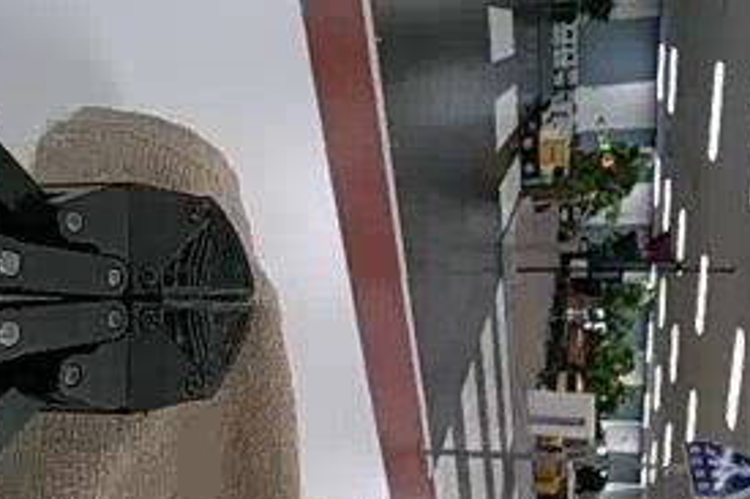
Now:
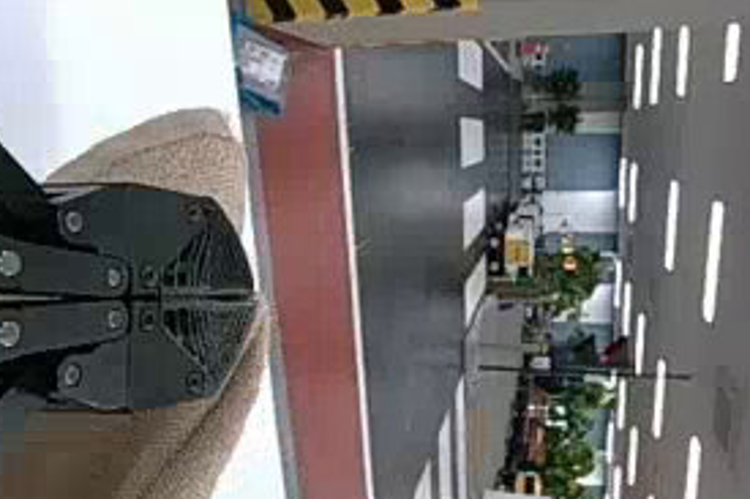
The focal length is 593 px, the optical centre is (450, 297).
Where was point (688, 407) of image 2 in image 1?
[733, 300]
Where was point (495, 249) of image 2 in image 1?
[528, 150]
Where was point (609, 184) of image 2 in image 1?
[647, 74]
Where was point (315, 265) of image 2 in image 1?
[350, 164]
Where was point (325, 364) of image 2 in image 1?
[368, 264]
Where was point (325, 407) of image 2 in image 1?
[371, 307]
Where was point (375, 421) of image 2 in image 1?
[419, 321]
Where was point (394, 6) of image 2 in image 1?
out of view
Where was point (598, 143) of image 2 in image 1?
[635, 29]
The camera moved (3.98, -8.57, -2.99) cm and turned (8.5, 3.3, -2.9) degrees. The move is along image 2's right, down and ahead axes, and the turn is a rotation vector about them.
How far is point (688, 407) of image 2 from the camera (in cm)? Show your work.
Match in image 1: (733, 300)
Lens distortion: small
Corrected for the turn = (733, 300) rotated by (-8.5, -3.3, 2.9) degrees = (693, 401)
Parallax in y = 401 - 407 = -6 px, too small to triangulate
Depth by eye ≈ 733.0 cm
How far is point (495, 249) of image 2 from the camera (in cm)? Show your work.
Match in image 1: (528, 150)
Lens distortion: small
Corrected for the turn = (528, 150) rotated by (-8.5, -3.3, 2.9) degrees = (497, 244)
Parallax in y = 244 - 249 = -5 px, too small to triangulate
Depth by eye ≈ 928.4 cm
